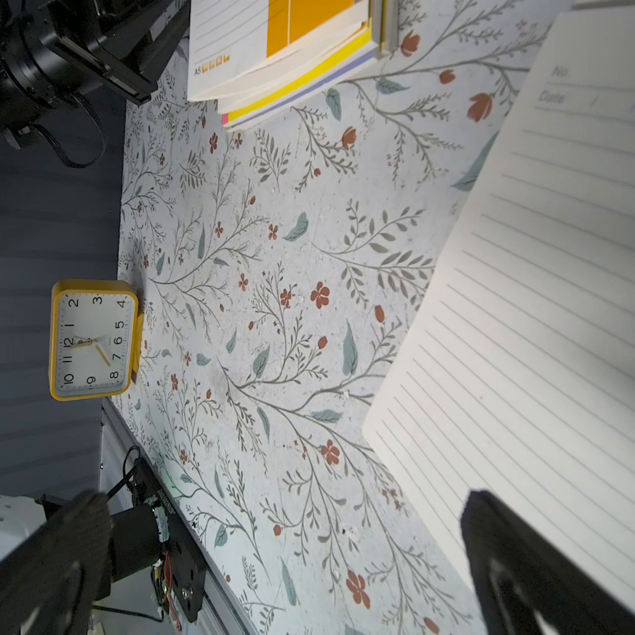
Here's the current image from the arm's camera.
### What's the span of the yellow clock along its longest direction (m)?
Maybe 0.153 metres.

